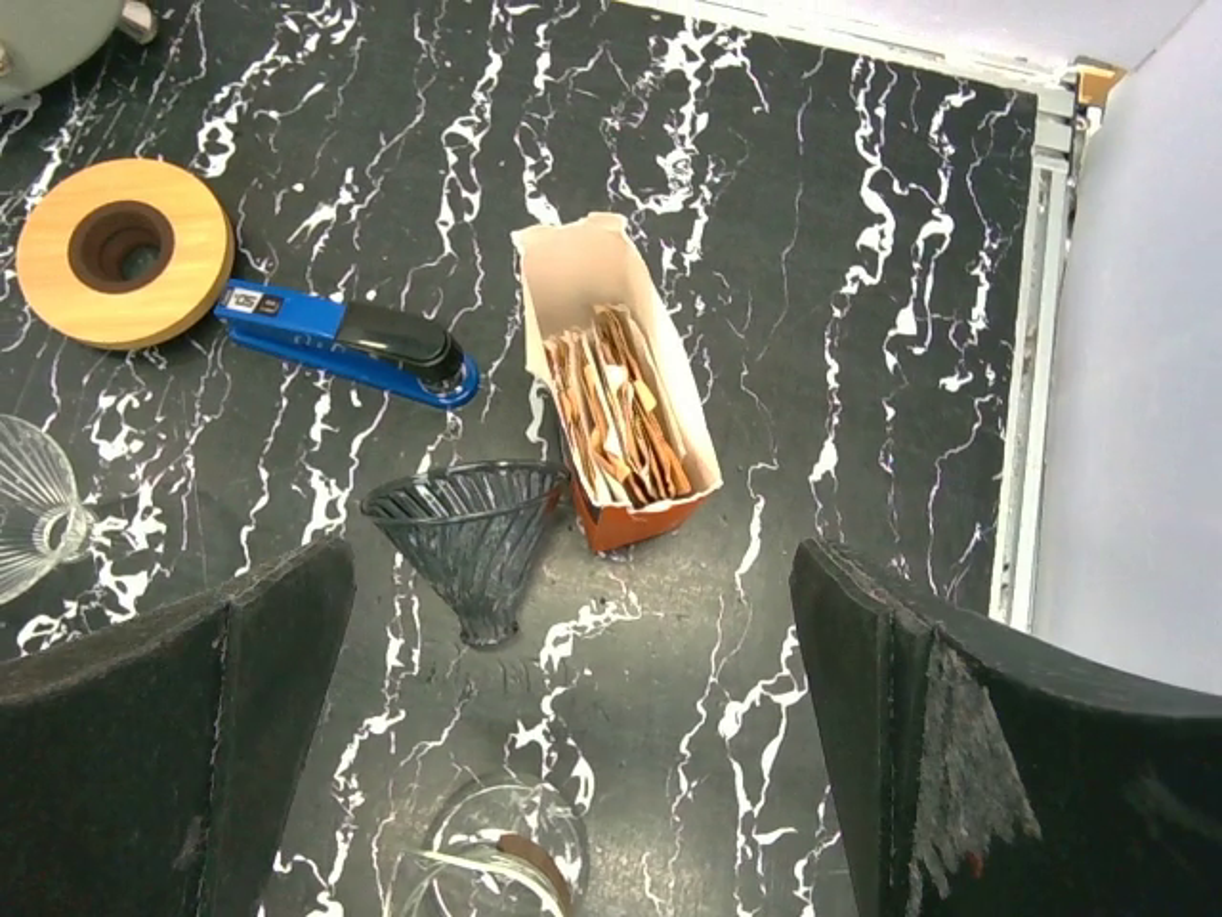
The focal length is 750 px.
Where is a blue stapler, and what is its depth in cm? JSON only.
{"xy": [384, 348], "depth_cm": 40.0}
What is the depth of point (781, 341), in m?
0.474
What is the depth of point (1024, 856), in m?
0.072
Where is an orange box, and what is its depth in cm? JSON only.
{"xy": [579, 266], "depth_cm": 35.3}
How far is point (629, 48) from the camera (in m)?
0.518
